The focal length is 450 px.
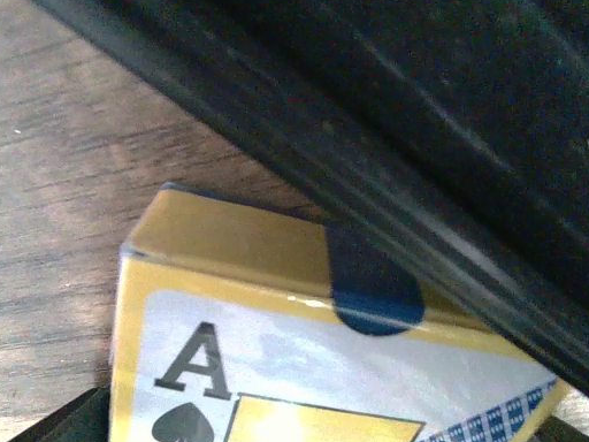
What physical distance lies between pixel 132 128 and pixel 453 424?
0.064 m

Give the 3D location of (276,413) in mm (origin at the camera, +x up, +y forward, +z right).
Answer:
(-28, 65, -3)

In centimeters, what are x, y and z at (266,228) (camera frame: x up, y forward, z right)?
(-0.1, 6.5, -0.4)

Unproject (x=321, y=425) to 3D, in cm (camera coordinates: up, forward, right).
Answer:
(-3.0, 6.5, 0.4)

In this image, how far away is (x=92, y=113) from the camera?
0.211ft

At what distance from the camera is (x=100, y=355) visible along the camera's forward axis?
0.086 m

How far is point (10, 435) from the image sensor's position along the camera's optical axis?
0.098m

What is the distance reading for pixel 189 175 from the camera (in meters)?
0.069

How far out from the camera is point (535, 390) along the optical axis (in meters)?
0.061

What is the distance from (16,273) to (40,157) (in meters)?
0.024

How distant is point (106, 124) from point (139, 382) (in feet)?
0.122

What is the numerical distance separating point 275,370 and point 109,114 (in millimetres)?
43

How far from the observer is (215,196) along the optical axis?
70 millimetres

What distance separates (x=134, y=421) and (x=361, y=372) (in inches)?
1.40

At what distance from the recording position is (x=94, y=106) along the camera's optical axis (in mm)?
64

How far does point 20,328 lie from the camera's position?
83 mm

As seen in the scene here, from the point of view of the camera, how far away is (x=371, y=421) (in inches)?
2.55

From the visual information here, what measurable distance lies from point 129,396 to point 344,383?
31 mm
